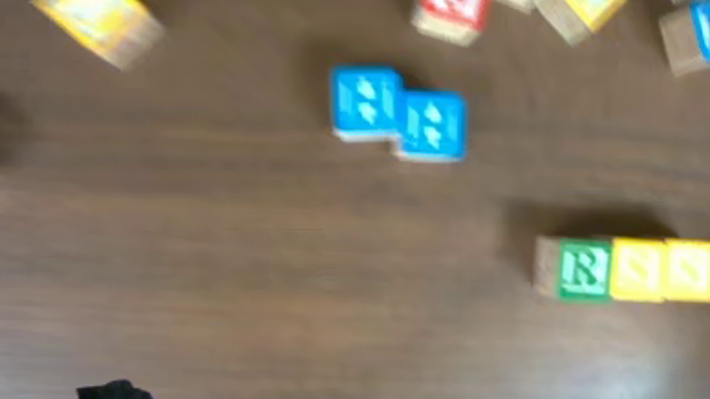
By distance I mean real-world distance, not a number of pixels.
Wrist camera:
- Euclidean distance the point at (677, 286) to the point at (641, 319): 0.04 meters
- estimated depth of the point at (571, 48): 0.33 meters
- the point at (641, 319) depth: 0.33 meters
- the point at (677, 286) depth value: 0.30 meters
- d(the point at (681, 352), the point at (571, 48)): 0.19 meters
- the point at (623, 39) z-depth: 0.33 meters
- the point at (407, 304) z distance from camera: 0.32 meters
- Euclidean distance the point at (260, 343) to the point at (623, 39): 0.26 meters
